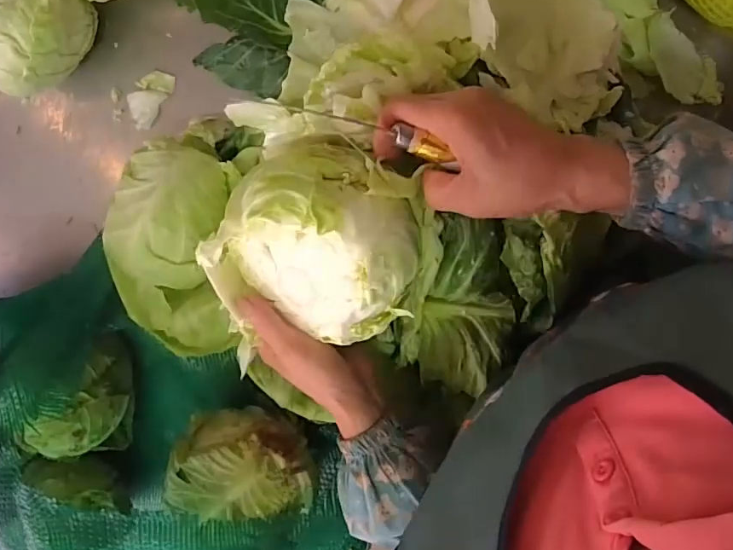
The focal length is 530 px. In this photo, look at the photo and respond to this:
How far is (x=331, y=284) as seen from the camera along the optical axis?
0.352 meters

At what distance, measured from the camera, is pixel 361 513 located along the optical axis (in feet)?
1.274

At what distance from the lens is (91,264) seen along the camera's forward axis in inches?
17.30

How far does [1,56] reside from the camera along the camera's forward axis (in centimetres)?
38.7

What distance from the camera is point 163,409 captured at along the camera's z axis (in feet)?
1.889

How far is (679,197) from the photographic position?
266 mm

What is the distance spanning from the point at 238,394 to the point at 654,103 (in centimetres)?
54.0

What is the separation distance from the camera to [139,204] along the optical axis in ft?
1.350

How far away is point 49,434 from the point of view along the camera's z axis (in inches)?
16.59

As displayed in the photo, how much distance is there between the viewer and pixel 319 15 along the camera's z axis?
38.4 cm

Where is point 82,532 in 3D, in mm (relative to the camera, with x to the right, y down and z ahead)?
(-232, 216, 356)

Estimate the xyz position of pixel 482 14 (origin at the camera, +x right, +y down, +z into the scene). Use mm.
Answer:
(79, -158, 290)

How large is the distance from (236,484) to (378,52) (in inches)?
14.68

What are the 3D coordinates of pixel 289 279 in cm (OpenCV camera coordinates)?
(-5.4, 0.3, 36.6)
